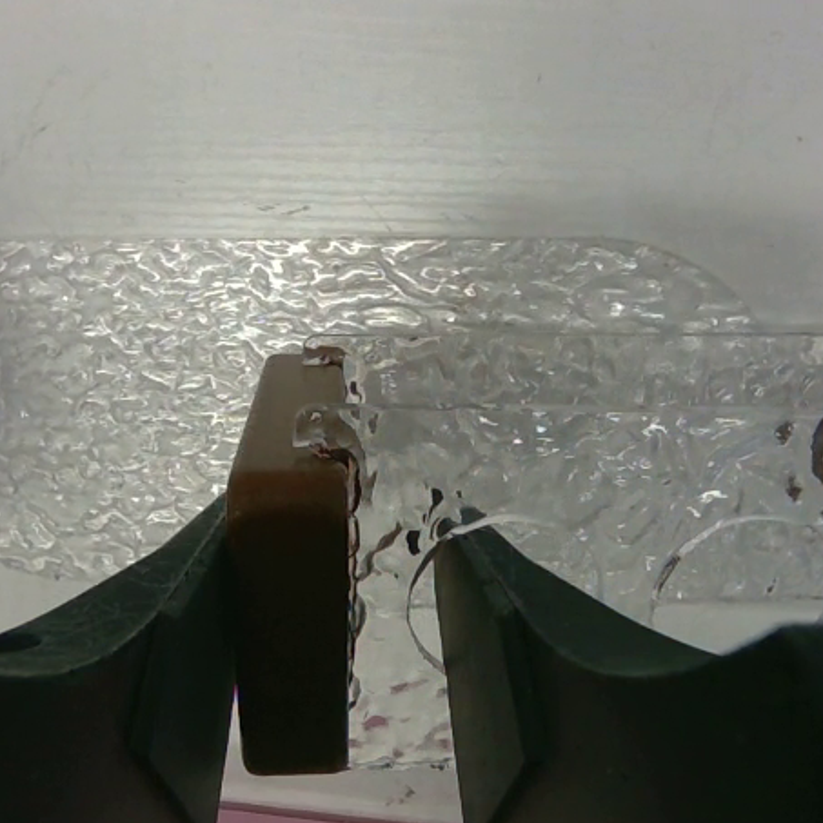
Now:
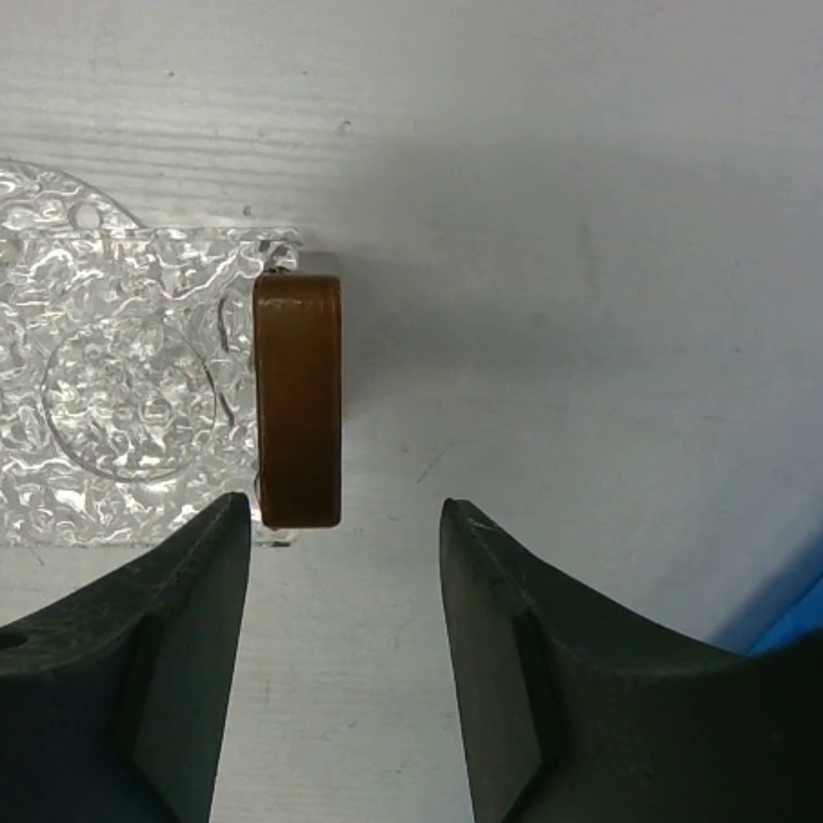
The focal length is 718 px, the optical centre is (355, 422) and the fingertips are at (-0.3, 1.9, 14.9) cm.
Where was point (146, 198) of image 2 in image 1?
[750, 273]
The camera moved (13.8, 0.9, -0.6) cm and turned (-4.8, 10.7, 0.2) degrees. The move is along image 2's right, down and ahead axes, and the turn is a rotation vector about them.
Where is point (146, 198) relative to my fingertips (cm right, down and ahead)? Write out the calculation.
Same point in image 1: (750, 273)
Lens distortion: small
Without the rotation = (750, 273) rotated by (4.8, -10.7, -0.2) degrees = (595, 222)
Shift in x = 595 − 146 = 449 px
Pixels from centre = 595 − 355 = 240 px
Depth = (focal length × move right − pixels from centre × move ahead) ÷ shift = (718 × 13.8 − 240 × (-0.6)) ÷ 449 = (9908.4 − (-144)) ÷ 449 = 10052.4 ÷ 449 = 22.4 cm
Right of the camera = (x − centre x) × depth ÷ focal length = (146 − 355) × 22.4 ÷ 718 = -6.5 cm
Down from the camera = (y − centre y) × depth ÷ focal length = (198 − 422) × 22.4 ÷ 718 = -7.0 cm
Offset = (right, down, depth) − fingertips = (-6.5, -7.0, 22.4) − (-0.3, 1.9, 14.9) = (-6.2, -8.9, 7.5) cm
Between the fingers? no
